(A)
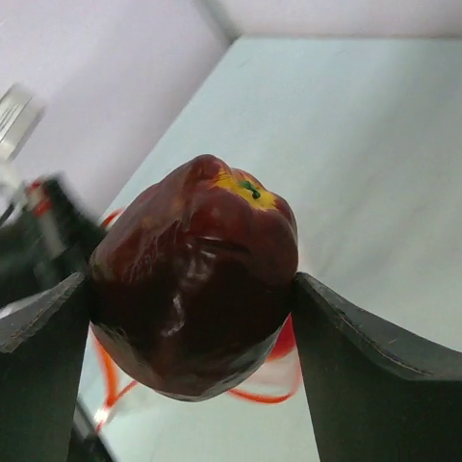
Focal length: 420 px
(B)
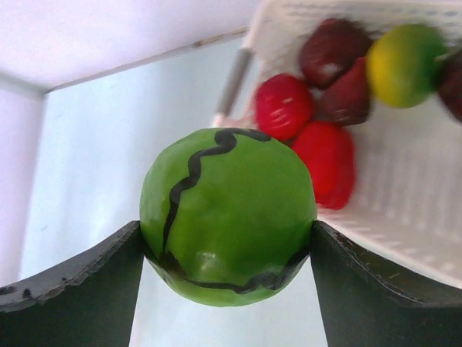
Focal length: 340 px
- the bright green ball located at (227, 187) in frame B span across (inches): 2.8
